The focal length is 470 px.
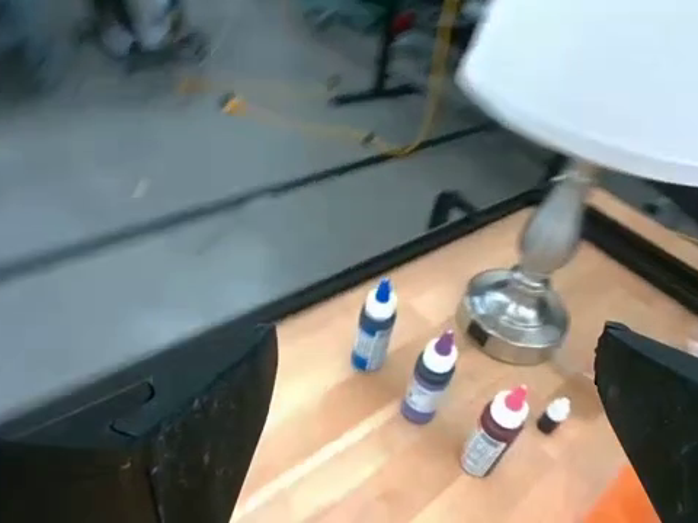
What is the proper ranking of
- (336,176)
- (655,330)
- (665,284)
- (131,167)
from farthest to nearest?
(336,176)
(131,167)
(665,284)
(655,330)

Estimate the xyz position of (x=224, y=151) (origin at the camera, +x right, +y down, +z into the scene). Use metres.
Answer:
(-0.505, -0.449, 1.964)

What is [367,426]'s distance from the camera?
0.437 meters

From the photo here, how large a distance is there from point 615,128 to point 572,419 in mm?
311

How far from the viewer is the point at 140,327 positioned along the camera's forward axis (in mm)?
1288

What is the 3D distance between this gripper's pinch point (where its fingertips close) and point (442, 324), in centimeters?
45.0

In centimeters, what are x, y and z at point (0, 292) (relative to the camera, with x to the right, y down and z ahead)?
(-92.6, 8.4, 130.1)

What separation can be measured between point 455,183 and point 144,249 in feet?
4.322

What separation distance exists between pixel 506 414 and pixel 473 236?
1.208 ft

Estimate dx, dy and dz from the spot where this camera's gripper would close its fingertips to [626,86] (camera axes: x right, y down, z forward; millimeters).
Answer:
(166, -136, 190)

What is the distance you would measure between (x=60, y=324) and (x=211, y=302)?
1.237 feet

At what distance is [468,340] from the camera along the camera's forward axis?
53.2 cm

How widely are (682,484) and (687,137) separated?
299 mm

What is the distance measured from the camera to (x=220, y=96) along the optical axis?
7.622ft

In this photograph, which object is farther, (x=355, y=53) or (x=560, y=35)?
(x=355, y=53)

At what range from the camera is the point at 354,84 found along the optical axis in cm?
272.9

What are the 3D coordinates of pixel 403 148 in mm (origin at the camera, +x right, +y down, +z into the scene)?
(268, -547, 2282)

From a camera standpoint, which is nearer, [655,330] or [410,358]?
[410,358]

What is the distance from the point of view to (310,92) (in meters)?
2.558

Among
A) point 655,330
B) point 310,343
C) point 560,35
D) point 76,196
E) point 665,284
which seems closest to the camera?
point 560,35

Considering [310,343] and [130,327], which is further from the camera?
[130,327]

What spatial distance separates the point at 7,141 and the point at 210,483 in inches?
82.99

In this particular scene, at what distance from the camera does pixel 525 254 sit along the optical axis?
1.573 feet

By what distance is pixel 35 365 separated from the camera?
3.812ft

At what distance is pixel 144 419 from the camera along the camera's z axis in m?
0.071

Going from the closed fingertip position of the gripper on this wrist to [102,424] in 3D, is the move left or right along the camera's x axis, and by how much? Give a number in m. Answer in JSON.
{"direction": "left", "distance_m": 0.050}

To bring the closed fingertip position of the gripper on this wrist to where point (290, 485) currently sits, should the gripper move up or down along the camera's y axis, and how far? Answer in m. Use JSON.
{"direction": "down", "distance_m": 0.165}
